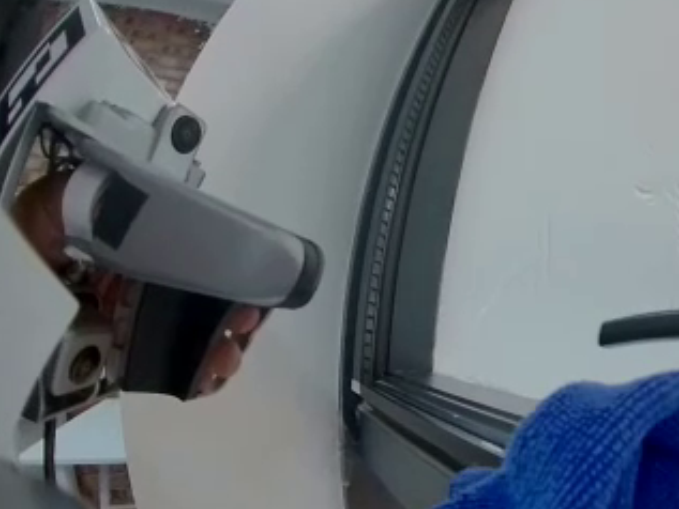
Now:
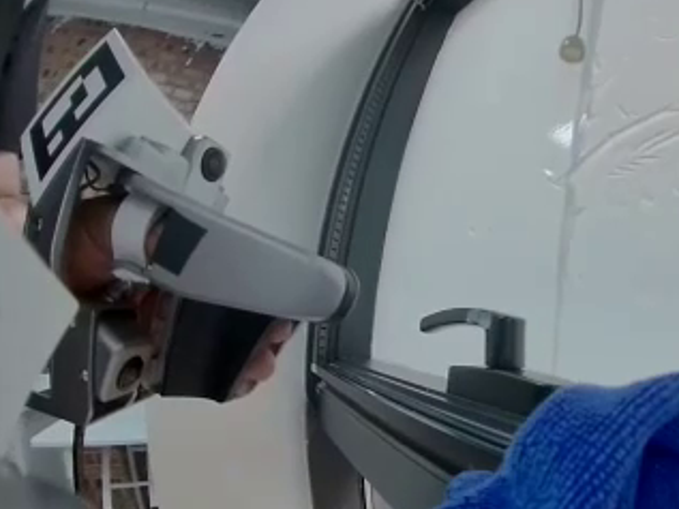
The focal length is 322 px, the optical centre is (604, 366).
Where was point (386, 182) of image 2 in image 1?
[449, 159]
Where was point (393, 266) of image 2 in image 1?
[466, 265]
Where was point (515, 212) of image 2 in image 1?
out of view
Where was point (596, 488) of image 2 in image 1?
on the gripper
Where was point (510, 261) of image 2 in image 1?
out of view
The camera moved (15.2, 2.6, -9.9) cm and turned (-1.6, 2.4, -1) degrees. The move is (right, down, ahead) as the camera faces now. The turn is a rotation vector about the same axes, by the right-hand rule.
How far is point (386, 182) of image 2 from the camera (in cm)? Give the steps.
Same point in image 1: (449, 159)
Lens distortion: too large to triangulate
Depth by eye ≈ 42.9 cm
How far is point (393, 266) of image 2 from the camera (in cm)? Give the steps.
Same point in image 1: (466, 265)
Lens distortion: too large to triangulate
Depth by eye ≈ 42.2 cm
